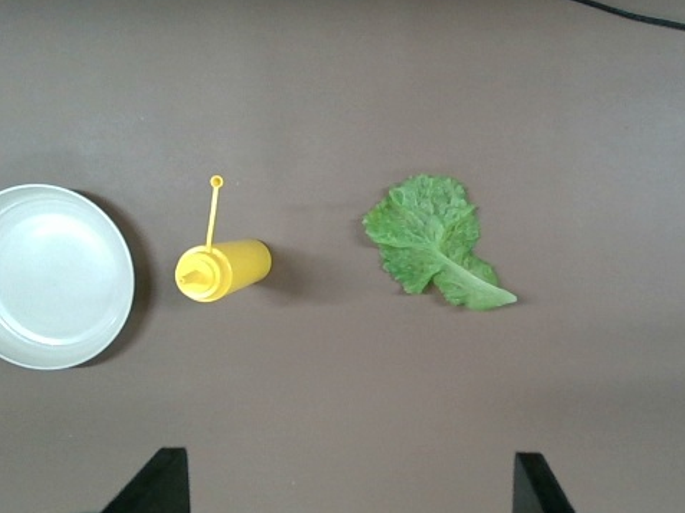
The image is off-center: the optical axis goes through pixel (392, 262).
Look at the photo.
Report the 3D vector pointing from the gripper's fingertips to the green lettuce leaf. Axes: x right, y up, z backward. Units: inches.
(2.1, 3.2, -16.1)
Please report the offset of the yellow squeeze bottle from the fingertips as a signed x, y, z triple in inches along the camera axes x right, y up, z backward.
(-5.2, 2.1, -11.7)
